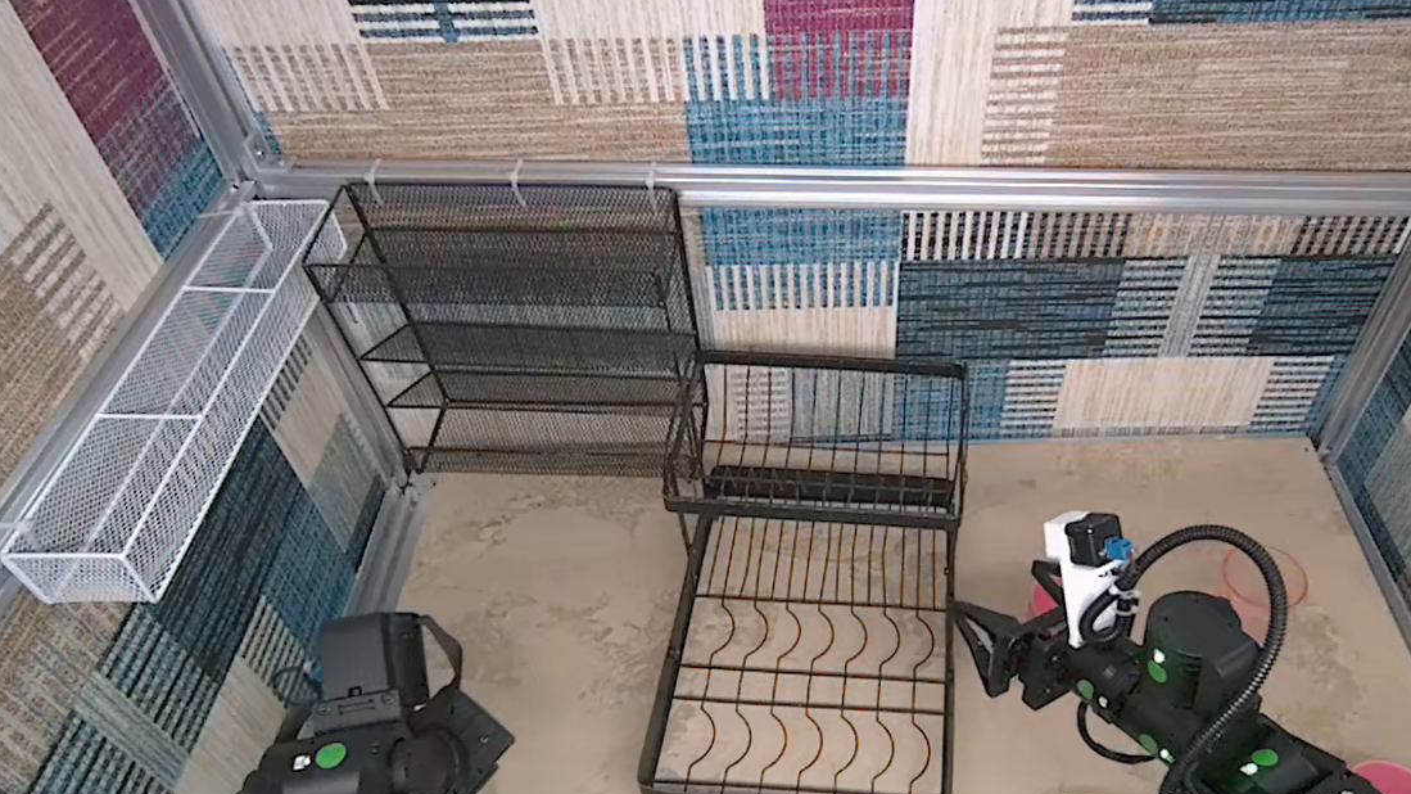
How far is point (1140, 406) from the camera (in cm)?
125.0
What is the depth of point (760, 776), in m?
0.93
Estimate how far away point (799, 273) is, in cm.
108.7
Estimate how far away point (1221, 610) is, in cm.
61.8
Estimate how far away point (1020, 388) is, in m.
1.22
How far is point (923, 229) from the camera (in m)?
1.04
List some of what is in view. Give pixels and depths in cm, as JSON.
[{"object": "black mesh shelf rack", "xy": [509, 326], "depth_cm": 112.8}]
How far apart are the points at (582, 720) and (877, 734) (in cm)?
30.3
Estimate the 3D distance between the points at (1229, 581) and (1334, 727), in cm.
18.0
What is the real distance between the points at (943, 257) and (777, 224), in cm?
18.7
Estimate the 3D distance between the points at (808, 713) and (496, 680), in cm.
33.5
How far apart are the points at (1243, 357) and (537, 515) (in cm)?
88.0
